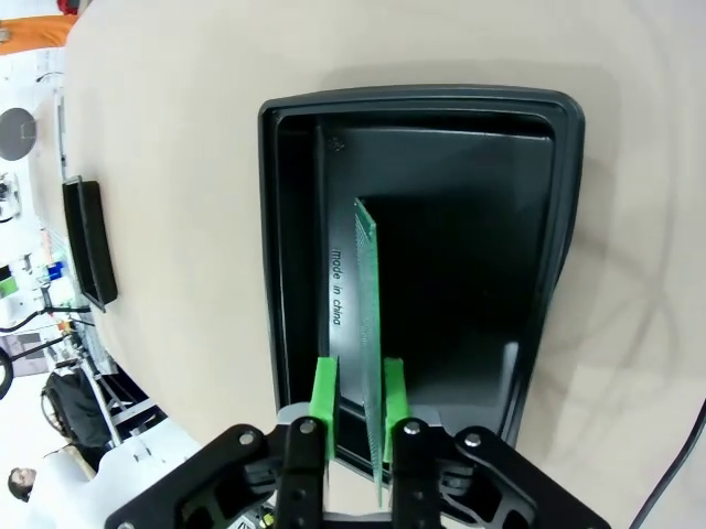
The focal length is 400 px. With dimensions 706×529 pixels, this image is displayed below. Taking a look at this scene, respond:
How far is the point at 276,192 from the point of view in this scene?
18.3 cm

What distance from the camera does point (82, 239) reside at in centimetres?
52.0

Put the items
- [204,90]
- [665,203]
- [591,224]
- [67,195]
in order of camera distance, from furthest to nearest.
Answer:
[67,195]
[204,90]
[591,224]
[665,203]

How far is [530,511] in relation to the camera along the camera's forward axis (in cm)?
7.1

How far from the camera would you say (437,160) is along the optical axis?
15.7cm

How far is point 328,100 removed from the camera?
0.147 metres

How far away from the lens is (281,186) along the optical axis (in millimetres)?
184

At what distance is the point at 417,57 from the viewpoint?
0.489 ft

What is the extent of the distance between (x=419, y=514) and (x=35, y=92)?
3435 millimetres

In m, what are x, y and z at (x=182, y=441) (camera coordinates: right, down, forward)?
(-0.327, 0.321, 0.667)

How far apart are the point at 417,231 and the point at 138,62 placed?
1.062ft

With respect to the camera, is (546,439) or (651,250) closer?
(651,250)

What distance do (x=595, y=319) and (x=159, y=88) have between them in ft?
1.139

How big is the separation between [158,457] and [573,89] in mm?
788

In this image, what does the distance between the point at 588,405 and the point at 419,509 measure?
11.3 centimetres

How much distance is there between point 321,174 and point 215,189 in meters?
0.107

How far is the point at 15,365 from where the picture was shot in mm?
1979

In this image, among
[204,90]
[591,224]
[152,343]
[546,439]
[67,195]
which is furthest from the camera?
[67,195]

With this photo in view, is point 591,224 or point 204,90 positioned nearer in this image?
point 591,224

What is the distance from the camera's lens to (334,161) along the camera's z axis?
0.189 m

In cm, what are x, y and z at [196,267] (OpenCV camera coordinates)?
(-12.9, -0.6, 31.0)

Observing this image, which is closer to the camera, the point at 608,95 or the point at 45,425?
the point at 608,95

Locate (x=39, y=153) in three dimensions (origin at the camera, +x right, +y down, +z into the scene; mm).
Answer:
(-1514, -585, 1413)
